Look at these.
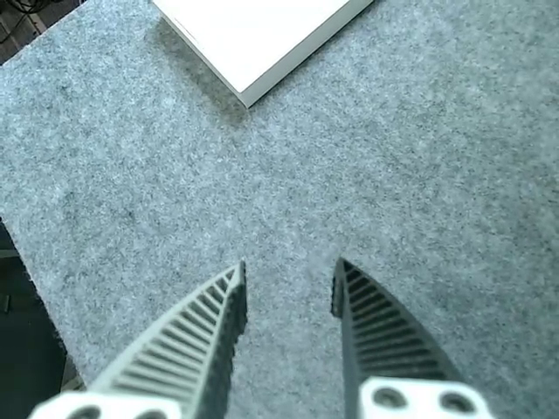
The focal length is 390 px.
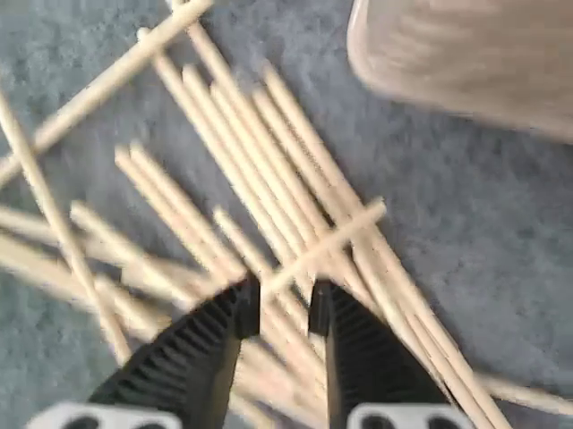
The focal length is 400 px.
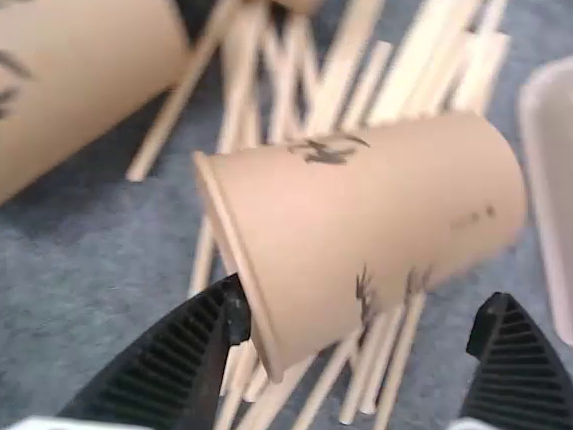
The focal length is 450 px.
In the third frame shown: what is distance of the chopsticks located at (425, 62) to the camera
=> approximately 7.3 inches
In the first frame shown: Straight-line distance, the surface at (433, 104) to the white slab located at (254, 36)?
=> approximately 4.6 inches
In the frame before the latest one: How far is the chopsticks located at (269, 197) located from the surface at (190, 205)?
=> approximately 1.3 inches
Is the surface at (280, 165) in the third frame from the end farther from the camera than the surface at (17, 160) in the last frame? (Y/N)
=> Y
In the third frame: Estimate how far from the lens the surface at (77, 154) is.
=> approximately 6.7 inches
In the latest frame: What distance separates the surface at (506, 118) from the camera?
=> approximately 7.9 inches
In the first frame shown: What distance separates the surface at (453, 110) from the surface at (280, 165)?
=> approximately 4.2 inches
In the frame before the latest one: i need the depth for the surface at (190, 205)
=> approximately 6.2 inches
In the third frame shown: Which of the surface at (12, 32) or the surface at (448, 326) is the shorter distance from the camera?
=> the surface at (12, 32)
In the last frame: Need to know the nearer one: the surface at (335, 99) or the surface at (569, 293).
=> the surface at (335, 99)
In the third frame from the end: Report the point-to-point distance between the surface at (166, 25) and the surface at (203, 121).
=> approximately 3.1 inches
